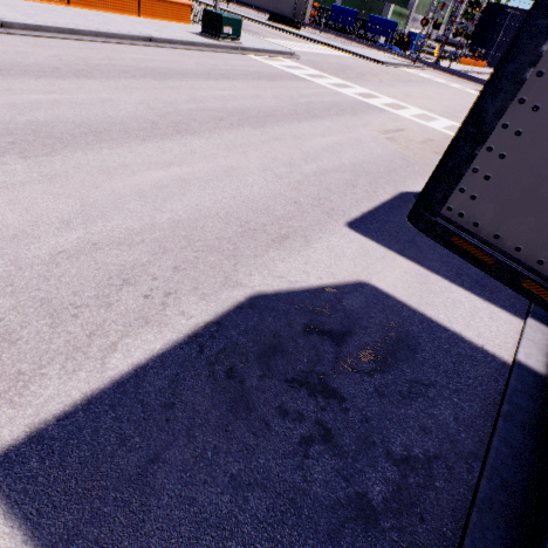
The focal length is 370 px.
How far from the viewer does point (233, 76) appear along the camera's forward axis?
13.2 m

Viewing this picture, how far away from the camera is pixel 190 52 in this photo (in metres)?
15.1

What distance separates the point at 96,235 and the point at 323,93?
12762mm

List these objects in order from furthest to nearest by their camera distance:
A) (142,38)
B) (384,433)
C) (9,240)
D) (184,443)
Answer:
(142,38) → (9,240) → (384,433) → (184,443)

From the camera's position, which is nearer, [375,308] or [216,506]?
[216,506]

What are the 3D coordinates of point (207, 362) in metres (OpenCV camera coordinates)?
(-0.57, 0.77, 3.33)

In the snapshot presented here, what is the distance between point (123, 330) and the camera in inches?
134

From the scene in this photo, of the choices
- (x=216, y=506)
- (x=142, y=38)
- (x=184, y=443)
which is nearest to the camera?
(x=216, y=506)

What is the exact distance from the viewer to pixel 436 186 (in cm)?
206

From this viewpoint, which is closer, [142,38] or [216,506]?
[216,506]

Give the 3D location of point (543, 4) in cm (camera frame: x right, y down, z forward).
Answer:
(115, -115, 152)

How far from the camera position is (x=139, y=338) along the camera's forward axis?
11.1ft

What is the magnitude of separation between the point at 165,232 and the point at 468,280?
4.31 metres

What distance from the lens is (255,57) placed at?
17761 mm

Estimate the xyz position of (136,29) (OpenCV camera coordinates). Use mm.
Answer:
(-5459, -9755, 14880)

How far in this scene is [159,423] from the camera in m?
2.82

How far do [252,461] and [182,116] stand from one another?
7.79m

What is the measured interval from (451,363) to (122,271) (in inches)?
143

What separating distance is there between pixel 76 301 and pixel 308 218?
3497mm

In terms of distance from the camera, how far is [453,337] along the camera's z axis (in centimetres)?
429

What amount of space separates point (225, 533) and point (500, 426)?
253cm

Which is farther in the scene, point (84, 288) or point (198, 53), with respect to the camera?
point (198, 53)

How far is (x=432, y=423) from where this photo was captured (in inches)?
130
